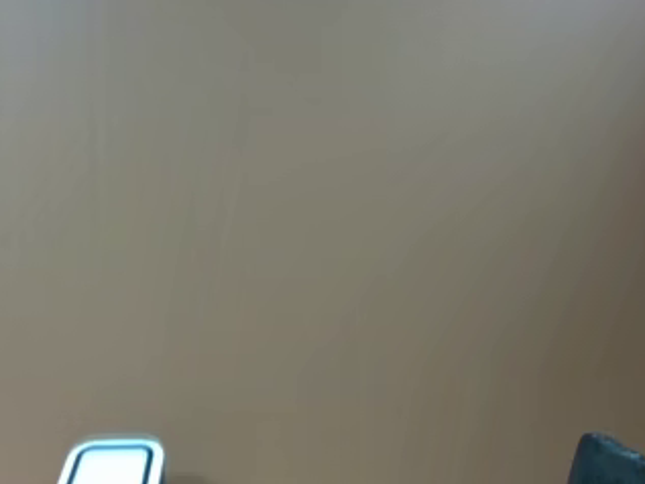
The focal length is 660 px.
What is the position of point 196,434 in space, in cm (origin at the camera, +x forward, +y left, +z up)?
(64.6, 12.5, -18.9)

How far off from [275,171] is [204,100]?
9.4cm

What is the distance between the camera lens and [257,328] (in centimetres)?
63.1

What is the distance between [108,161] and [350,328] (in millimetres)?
279

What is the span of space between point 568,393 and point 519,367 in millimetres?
50

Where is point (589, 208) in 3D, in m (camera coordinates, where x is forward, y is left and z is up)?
(0.612, -0.234, 0.030)

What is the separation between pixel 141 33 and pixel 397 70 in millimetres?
238

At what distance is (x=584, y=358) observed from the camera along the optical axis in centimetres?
62.9

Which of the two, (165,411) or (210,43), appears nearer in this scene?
(210,43)

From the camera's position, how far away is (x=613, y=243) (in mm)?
616

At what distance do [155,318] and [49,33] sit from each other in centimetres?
29.0

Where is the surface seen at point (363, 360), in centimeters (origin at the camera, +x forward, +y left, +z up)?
(63.3, -3.6, -11.2)

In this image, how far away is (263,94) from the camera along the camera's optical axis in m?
0.601

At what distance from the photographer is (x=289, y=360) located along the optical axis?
63.5 cm

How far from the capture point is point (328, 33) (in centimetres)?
59.3

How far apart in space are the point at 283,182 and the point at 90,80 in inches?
8.14

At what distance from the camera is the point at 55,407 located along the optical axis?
25.37 inches

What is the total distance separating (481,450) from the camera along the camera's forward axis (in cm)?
64.2

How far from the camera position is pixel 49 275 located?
24.68 inches

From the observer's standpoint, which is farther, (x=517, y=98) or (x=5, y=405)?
(x=5, y=405)
